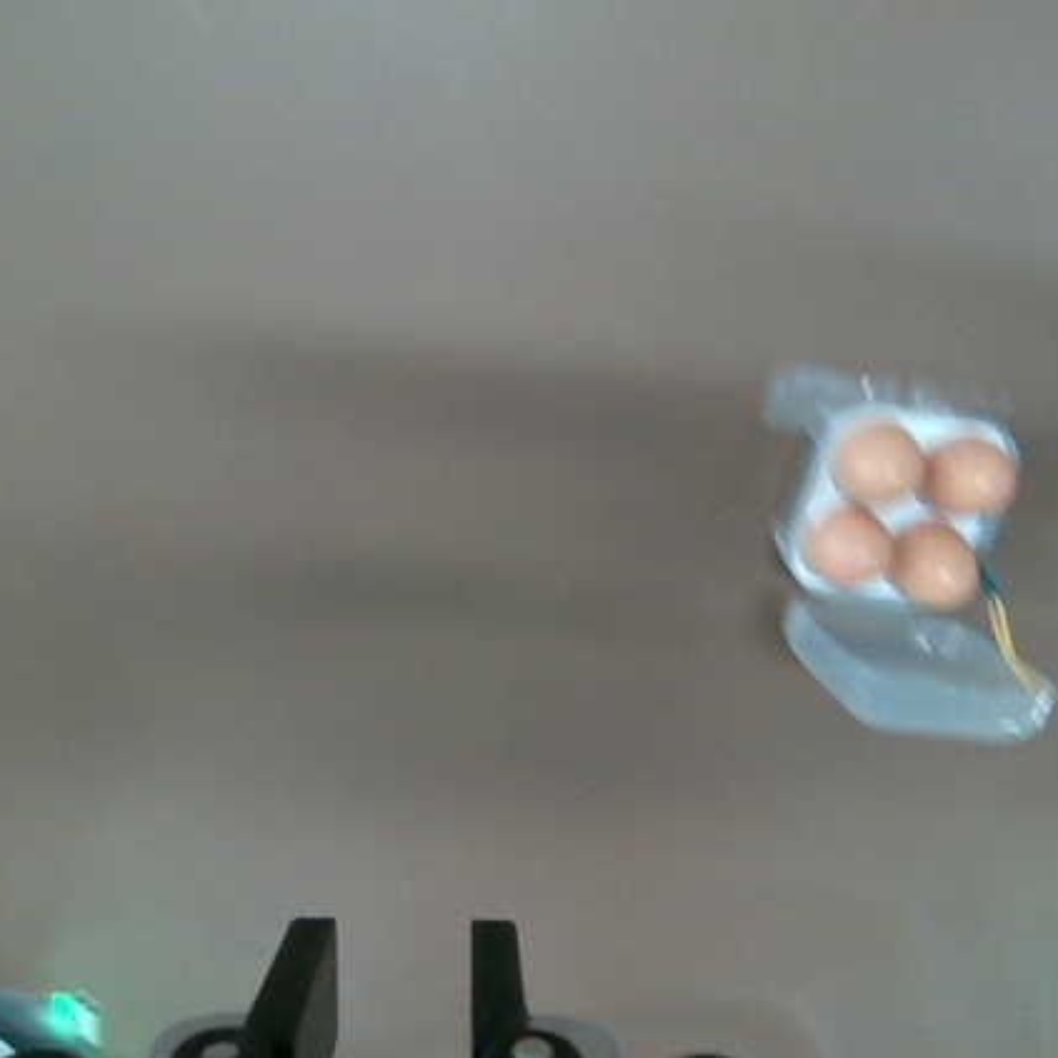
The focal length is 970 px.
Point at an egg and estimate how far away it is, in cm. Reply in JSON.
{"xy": [936, 564], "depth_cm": 47.8}
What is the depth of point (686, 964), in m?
0.678
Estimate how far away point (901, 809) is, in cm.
62.7
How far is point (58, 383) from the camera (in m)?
0.463
